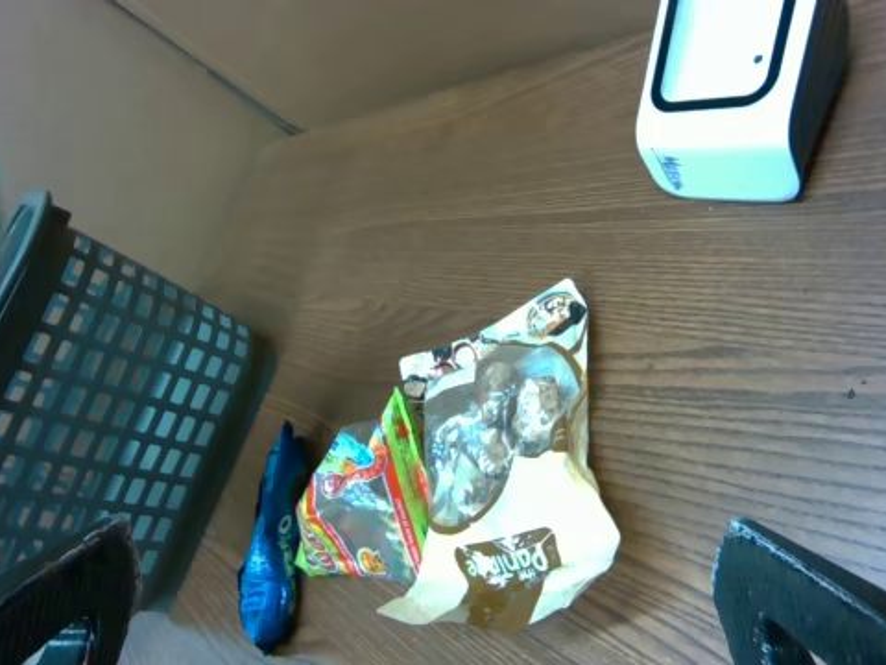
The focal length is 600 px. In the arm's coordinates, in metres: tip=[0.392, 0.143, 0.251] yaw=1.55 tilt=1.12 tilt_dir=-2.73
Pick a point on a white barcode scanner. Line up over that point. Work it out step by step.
White barcode scanner: pixel (746, 54)
Spot straight below the gripper: (815, 633)
Offset right in the picture ≈ 0.061 m, after correcting for the viewing angle (in raw pixels, the point is left of the landing spot)
Offset up in the picture ≈ 0.269 m
Picture right, in the arm's axes = (cos(yaw), sin(yaw)) = (cos(1.55), sin(1.55)) = (0.021, 1.000)
Picture up, in the arm's axes = (-sin(yaw), cos(yaw)) = (-1.000, 0.021)
Move = offset right × picture right + offset up × picture up = 0.061 × (0.021, 1.000) + 0.269 × (-1.000, 0.021) = (-0.268, 0.067) m
Goal = tip + move = (0.392, 0.143) + (-0.268, 0.067) = (0.124, 0.210) m
Length of the move = √((-0.268)² + 0.067²) = 0.276 m
Already lined up (within 0.02 m)? 0.276 ≥ 0.02, so no
